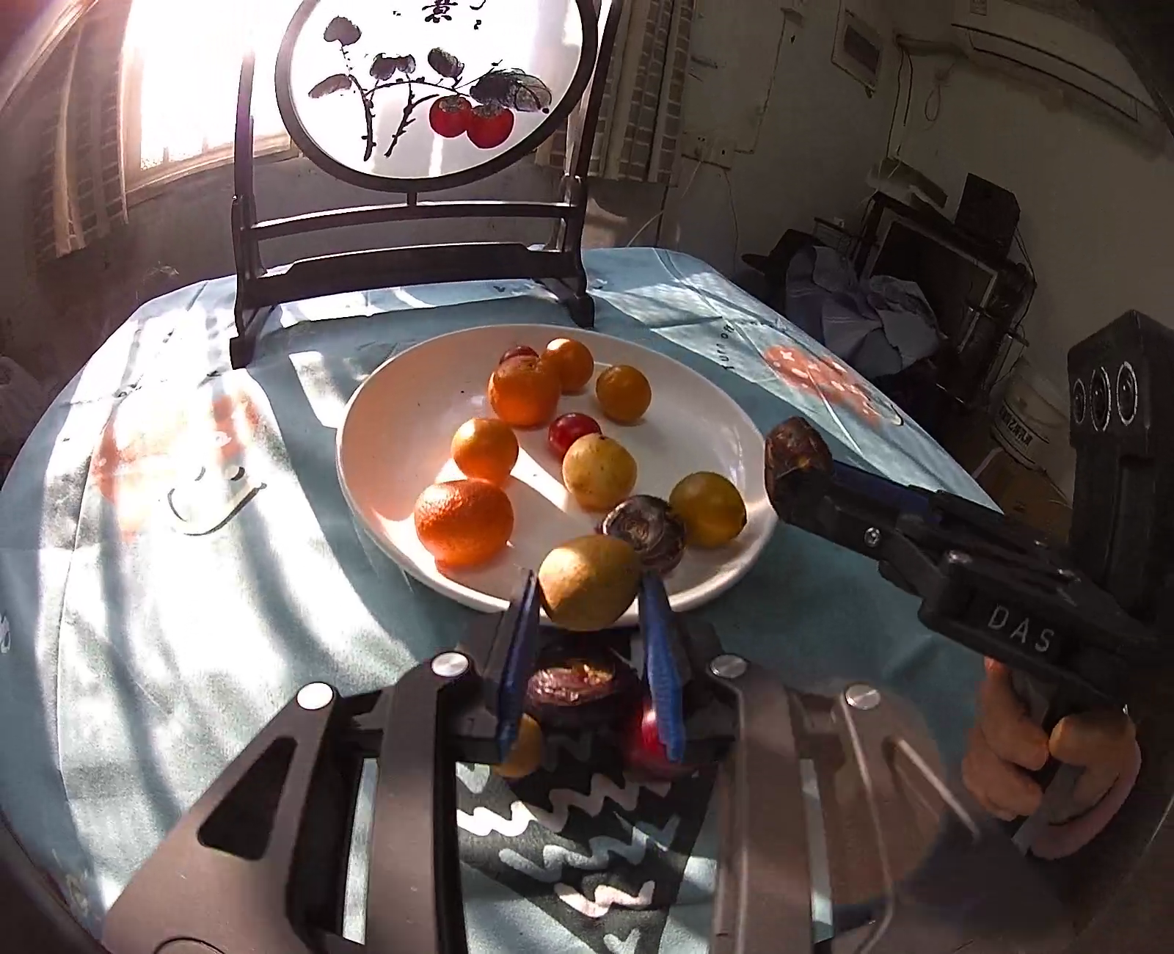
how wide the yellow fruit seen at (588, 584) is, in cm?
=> 2.8cm.
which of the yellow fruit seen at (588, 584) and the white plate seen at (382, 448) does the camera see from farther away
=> The white plate.
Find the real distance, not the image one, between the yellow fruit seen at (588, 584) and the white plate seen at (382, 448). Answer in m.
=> 0.178m.
